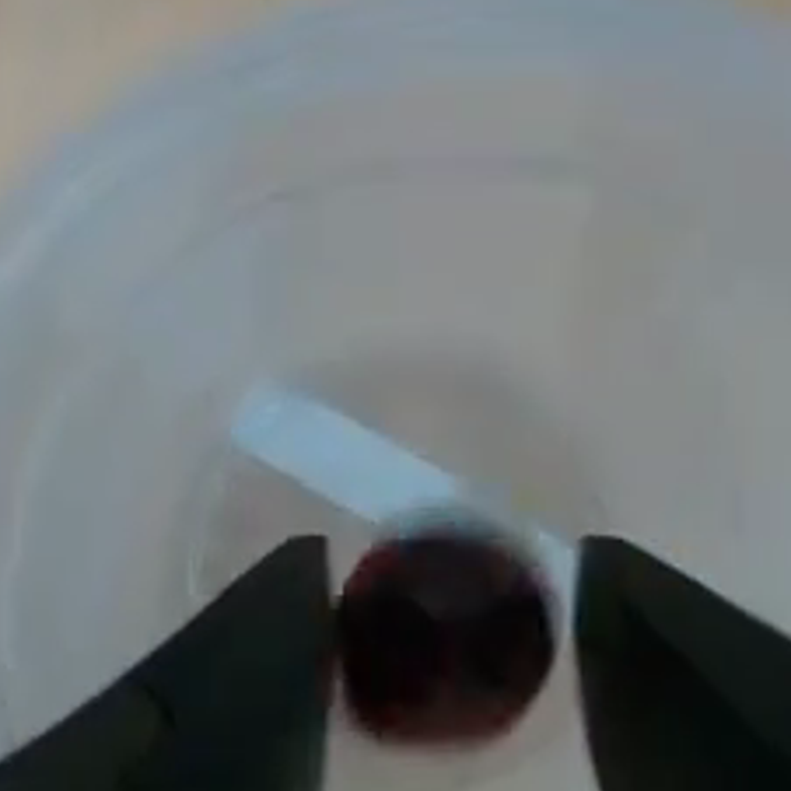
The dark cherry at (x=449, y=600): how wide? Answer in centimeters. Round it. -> roughly 2 centimeters
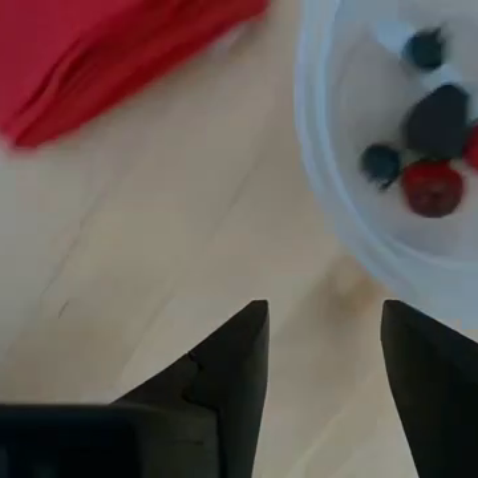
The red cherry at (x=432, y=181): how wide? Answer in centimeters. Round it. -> roughly 2 centimeters
